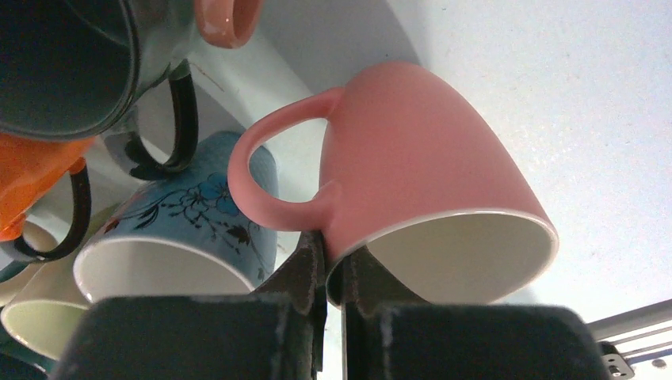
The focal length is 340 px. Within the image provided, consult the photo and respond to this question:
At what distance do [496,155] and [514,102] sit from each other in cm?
10.2

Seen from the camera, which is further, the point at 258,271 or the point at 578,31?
the point at 578,31

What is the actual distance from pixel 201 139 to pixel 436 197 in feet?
0.567

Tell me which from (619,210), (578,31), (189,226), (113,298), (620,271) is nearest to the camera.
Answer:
(113,298)

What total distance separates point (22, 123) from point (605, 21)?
0.256 m

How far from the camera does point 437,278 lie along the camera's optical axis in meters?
0.156

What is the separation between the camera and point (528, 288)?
30.0 centimetres

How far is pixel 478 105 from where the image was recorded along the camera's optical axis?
0.198m

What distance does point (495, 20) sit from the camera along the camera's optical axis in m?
0.169

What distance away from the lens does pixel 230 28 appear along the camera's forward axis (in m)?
0.115

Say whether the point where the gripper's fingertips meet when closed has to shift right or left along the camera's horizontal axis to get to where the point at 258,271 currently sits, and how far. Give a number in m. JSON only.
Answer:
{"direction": "left", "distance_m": 0.033}

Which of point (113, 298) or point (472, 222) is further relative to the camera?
point (472, 222)

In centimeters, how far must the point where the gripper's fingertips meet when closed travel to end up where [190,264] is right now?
8.5

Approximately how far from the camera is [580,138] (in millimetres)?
208

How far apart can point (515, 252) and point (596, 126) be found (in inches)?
4.77

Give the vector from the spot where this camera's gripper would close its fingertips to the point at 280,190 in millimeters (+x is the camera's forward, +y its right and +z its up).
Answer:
(95, -40, 17)

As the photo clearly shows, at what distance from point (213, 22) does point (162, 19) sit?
16 mm

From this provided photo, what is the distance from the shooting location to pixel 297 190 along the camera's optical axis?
0.244 m

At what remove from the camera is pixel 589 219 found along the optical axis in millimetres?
247

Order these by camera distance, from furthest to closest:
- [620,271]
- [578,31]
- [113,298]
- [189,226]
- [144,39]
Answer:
[620,271]
[578,31]
[189,226]
[144,39]
[113,298]

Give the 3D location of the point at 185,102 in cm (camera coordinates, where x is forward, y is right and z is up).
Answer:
(17.1, -7.7, 4.4)

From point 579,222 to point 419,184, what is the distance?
21.4 centimetres

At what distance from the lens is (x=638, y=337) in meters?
0.332

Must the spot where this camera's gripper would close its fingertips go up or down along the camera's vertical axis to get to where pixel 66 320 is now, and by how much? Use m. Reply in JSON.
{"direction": "down", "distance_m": 0.075}

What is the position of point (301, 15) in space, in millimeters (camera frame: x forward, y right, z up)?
(172, -19, 89)

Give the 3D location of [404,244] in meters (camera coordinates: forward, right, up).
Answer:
(0.162, 0.031, -0.026)

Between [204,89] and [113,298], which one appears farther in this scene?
[204,89]
